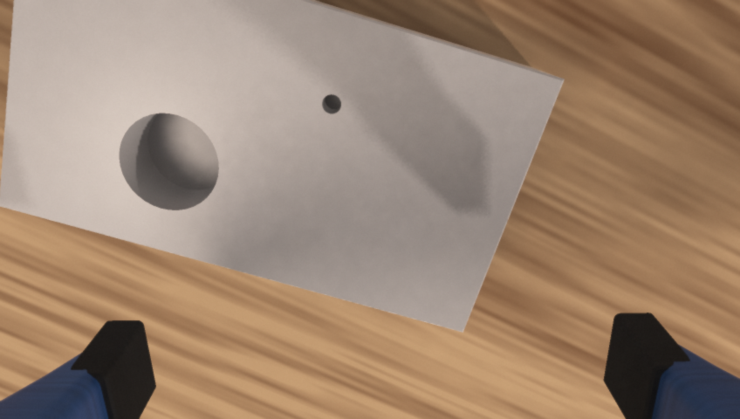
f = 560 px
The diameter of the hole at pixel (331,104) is 0.2 inches.
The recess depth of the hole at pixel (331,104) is 0.3 inches.
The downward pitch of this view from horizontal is 71 deg.
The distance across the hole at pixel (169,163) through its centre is 1.0 inches.
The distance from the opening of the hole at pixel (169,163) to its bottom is 0.7 inches.
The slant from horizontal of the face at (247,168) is 0 deg.
